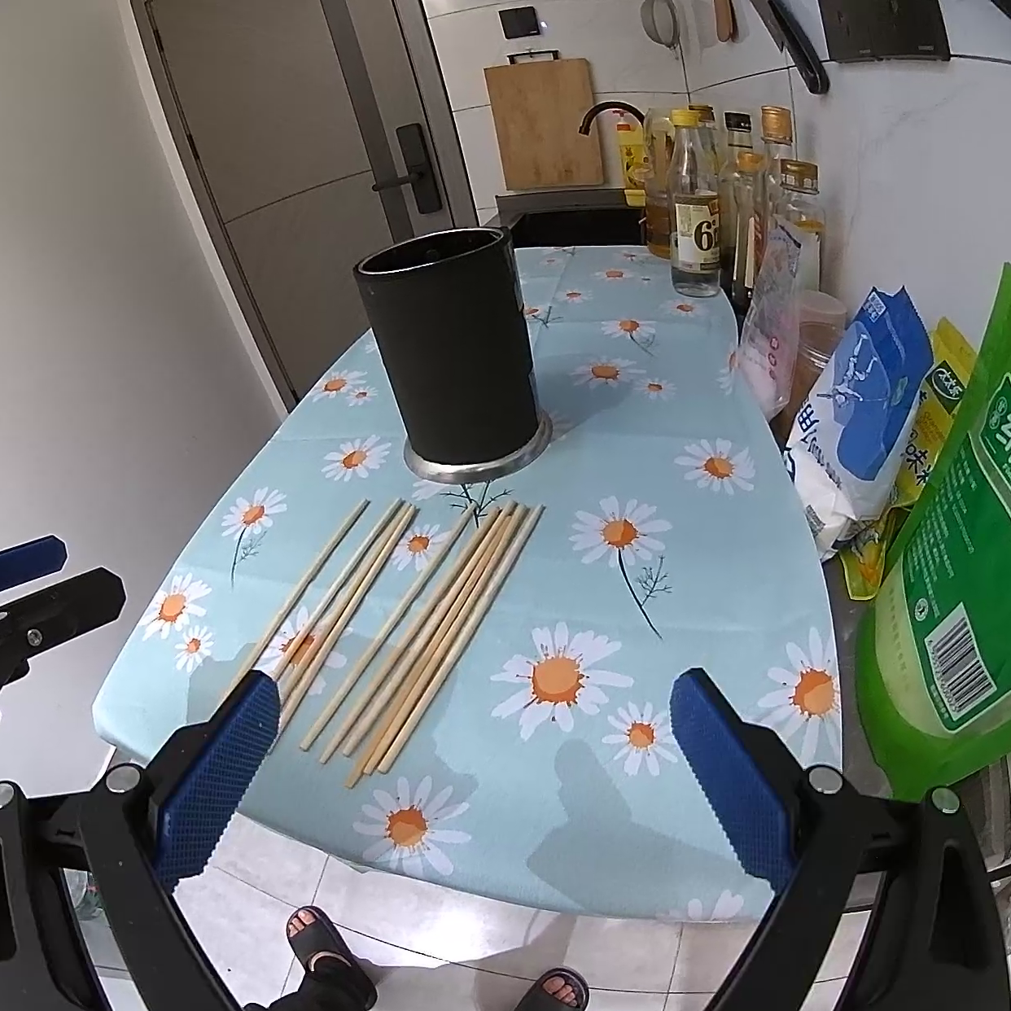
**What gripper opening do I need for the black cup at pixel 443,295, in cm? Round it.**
10 centimeters

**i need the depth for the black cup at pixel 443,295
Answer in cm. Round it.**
27 centimeters

